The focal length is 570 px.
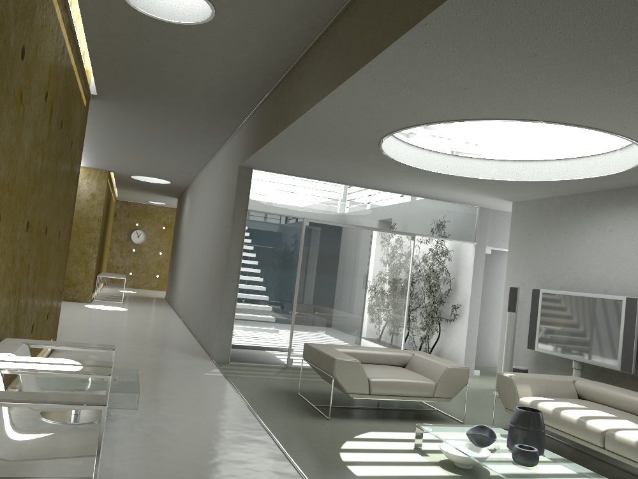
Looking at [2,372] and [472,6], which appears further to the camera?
[2,372]

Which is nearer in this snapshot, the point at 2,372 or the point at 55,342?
the point at 2,372

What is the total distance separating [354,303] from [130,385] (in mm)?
4334

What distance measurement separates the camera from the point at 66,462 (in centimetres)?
352

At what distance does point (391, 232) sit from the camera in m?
8.49

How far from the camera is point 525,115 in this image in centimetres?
427

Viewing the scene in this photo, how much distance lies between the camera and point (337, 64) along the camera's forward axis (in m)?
4.20

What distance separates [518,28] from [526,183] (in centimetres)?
420

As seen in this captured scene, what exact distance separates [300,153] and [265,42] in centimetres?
177

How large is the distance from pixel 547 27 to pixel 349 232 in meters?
5.57

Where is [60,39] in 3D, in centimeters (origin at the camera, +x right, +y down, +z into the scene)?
(-211, -162, 460)

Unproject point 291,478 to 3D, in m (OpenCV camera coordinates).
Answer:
(-0.18, 1.56, 3.68)

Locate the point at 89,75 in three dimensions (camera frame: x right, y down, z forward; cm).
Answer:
(-286, -204, 706)

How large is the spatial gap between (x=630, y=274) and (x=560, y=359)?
56.5 inches

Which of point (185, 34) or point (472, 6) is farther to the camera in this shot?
point (185, 34)

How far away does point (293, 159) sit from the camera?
698cm

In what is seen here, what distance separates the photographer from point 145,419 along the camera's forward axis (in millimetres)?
4614

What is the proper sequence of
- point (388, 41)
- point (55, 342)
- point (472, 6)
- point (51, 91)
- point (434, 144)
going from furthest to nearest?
1. point (434, 144)
2. point (51, 91)
3. point (55, 342)
4. point (388, 41)
5. point (472, 6)

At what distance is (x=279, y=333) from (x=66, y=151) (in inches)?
146

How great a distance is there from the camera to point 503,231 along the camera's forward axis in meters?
9.21

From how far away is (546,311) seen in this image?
7006 mm

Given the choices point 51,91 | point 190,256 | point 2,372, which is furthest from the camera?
point 190,256

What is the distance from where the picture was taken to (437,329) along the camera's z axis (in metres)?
9.44
